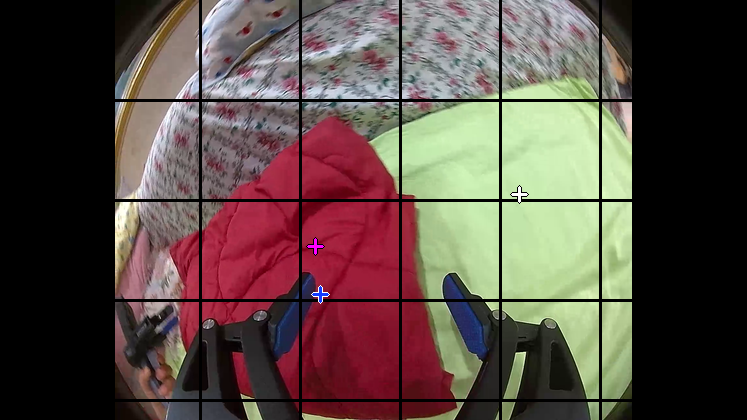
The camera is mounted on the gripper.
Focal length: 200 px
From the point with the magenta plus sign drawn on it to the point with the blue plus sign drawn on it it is 4.3 centimetres.
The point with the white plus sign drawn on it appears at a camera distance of 17.6 centimetres.
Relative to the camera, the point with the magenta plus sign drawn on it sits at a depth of 16.4 centimetres.
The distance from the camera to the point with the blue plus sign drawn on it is 13.9 centimetres.
